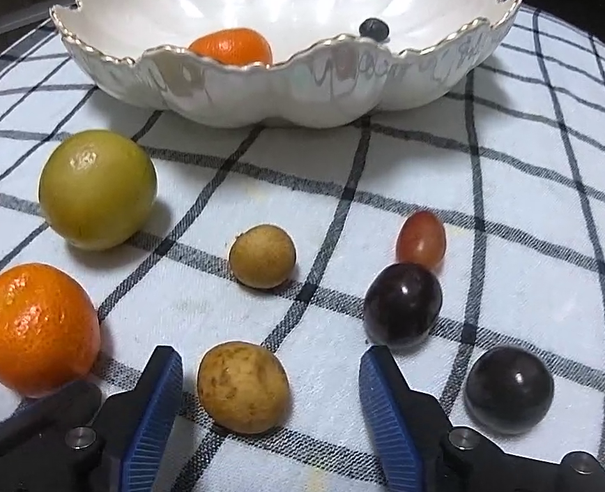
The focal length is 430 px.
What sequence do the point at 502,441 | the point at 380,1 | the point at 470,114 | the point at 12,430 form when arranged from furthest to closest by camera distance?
the point at 380,1 → the point at 470,114 → the point at 502,441 → the point at 12,430

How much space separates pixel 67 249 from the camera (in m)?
0.167

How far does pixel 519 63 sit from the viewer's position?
274 millimetres

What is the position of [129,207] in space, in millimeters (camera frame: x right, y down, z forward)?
(-63, -14, 148)

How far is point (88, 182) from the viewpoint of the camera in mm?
138

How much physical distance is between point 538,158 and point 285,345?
167 millimetres

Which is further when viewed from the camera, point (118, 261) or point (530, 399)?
point (118, 261)

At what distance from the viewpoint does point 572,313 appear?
144 millimetres

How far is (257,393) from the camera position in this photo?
0.105 m

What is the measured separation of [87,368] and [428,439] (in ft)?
0.341

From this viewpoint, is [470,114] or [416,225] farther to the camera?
[470,114]

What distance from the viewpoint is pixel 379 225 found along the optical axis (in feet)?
0.577

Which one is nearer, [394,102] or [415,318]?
[415,318]

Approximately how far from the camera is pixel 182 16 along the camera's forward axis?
297 mm

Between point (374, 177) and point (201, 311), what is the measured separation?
0.099 m

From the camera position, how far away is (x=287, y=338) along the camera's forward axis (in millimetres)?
143

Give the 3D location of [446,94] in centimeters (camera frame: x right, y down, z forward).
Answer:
(8.9, -9.1, 24.1)

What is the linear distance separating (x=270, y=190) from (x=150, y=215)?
5.4cm

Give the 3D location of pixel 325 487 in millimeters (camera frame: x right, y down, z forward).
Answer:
(8, 69, 110)

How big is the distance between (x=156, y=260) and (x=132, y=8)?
220 millimetres

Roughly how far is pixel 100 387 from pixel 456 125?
213 millimetres

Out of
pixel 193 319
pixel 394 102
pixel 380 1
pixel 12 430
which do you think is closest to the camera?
pixel 12 430

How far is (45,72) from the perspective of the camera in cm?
27.3
